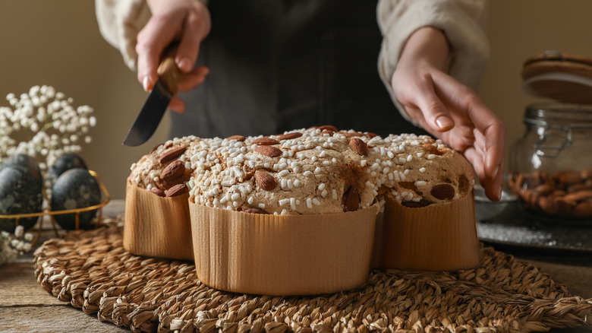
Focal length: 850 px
> So how far away from us is the decorative egg at (75,198) in this picture?
A: 806 mm
B: 380 mm
A
> How much distance lies between pixel (589,261) and the decorative egg at (75,198), point to point?
A: 480 mm
B: 962 mm
A
> If you measured straight from pixel (316,102) to the knife at (155,101) with a ruler, what would you get?
A: 444 mm
B: 264 mm
B
> Okay, pixel (316,102) versus pixel (150,180): which one's closer to the camera?
A: pixel (316,102)
B: pixel (150,180)
B
> What's the camera depth reading for pixel (216,75)?
A: 1031 mm
B: 2745 mm
C: 1683 mm
A
> Which has the larger depth value, the knife or the brown paper baking mold at (281,251)?
A: the brown paper baking mold
B: the knife
B
